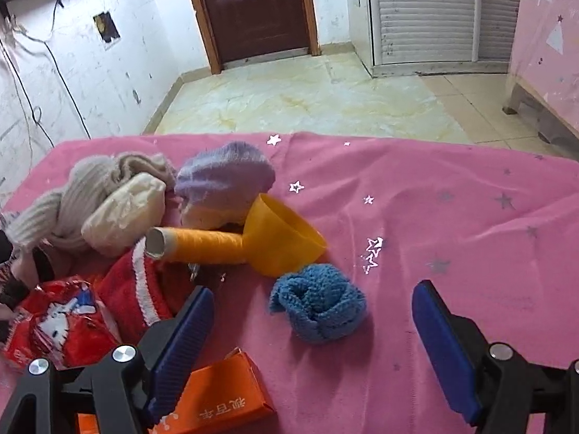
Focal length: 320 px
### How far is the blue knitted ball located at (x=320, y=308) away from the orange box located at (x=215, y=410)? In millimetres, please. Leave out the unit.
56

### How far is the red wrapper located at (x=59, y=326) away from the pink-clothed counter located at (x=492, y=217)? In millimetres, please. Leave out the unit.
227

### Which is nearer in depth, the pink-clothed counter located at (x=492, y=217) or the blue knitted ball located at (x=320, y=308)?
blue knitted ball

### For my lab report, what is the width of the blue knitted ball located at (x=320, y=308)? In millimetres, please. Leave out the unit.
35

